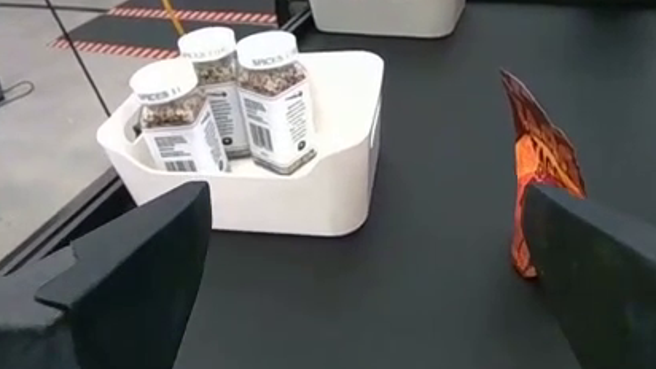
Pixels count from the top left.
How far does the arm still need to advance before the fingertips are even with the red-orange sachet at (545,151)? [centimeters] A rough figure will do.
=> Roughly 16 centimeters ahead of the tips.
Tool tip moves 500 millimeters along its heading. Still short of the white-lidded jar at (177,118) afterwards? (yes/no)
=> no
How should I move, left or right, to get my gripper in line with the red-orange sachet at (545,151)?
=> I'm going with right.
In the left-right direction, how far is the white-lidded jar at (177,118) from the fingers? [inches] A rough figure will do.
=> 4 inches to the left or so.
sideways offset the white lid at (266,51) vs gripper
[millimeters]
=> Roughly 49 millimeters to the left.
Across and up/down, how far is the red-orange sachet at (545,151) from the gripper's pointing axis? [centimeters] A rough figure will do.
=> The gripper should go 11 centimeters to the right and 5 centimeters down.
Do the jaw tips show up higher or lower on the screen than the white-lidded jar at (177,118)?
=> The jaw tips are lower in the frame.
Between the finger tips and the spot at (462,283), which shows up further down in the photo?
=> The spot at (462,283) is further down in the photo.
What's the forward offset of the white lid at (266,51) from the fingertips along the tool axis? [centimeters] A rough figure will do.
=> Close to 28 centimeters.
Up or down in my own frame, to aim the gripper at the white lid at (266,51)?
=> To aim directly at the white lid at (266,51), the end effector must shift, in its own frame, down.
